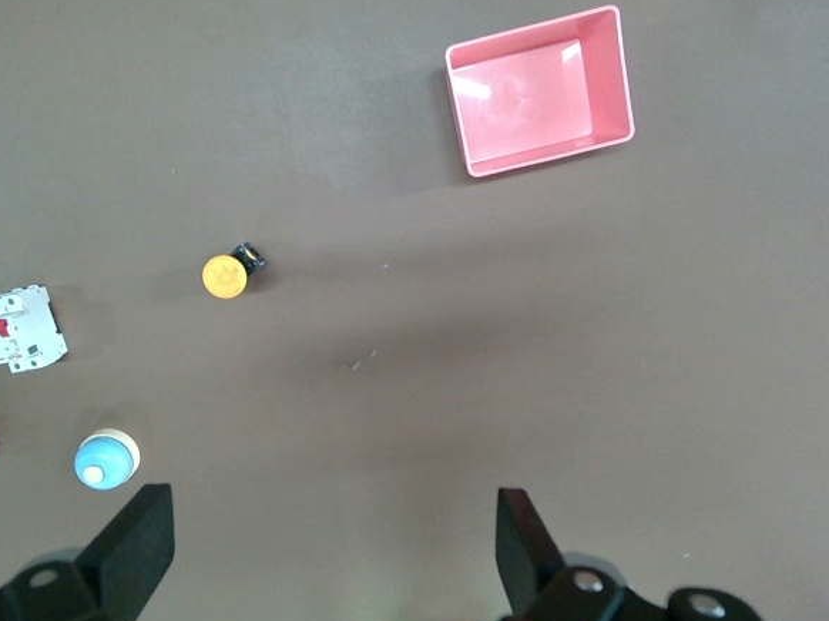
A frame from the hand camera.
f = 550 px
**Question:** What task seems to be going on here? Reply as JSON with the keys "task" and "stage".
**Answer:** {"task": "probably picking up small items, perhaps to put them in a container", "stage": "nothing is held yet"}

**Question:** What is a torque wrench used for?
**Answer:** It is used to tighten a bolt or nut to a specific torque.

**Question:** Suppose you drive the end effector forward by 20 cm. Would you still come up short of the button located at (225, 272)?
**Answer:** Yes

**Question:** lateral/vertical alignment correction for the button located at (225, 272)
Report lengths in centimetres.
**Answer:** Left by 12.0 cm, then up by 4.7 cm

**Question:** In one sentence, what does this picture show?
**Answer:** A downward view of a grey surface with a few small objects, including a yellow round-topped part, a white part and a blue-and-white rounded item, along with a pink bin and two black gripper fingers at the bottom edge.

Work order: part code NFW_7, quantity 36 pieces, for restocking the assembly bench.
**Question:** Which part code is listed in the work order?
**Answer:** The part code listed is NFW_7.

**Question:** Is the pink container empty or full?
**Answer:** The pink container is empty.

